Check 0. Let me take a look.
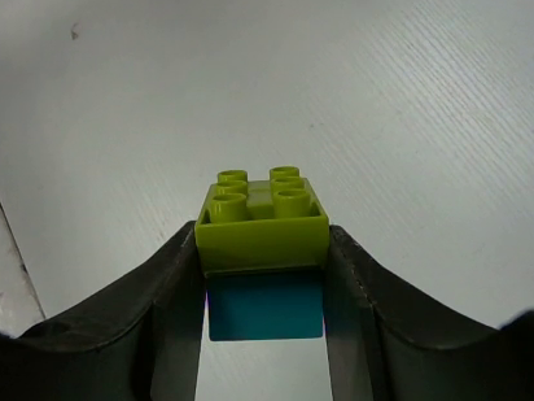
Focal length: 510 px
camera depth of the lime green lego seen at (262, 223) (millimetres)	119
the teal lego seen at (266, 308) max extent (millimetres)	29
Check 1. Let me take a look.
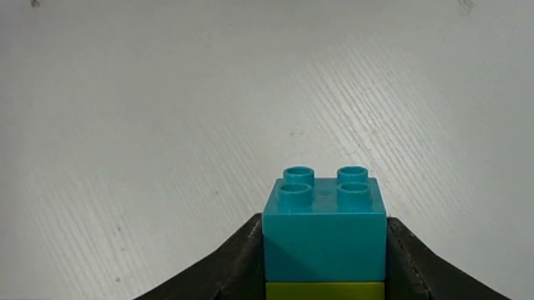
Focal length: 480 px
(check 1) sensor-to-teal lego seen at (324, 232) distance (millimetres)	122
